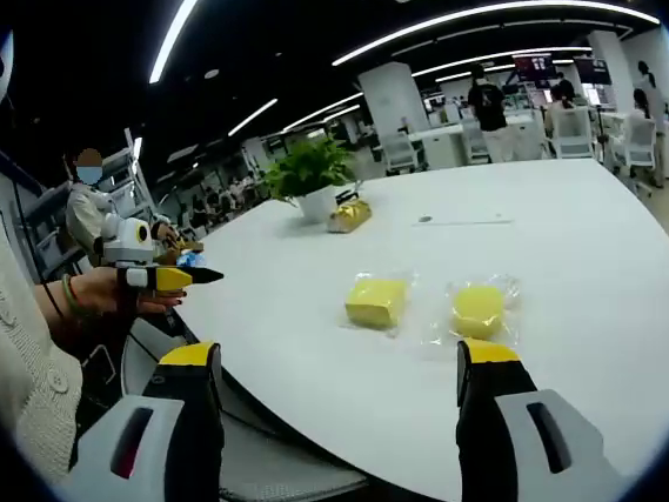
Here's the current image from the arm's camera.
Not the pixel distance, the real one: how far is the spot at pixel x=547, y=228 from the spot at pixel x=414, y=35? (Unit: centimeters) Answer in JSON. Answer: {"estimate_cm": 518.3}
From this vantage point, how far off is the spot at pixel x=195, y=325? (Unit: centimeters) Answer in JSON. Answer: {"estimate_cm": 57.8}
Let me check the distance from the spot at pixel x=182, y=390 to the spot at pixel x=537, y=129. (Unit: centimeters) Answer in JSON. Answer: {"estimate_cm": 345.3}
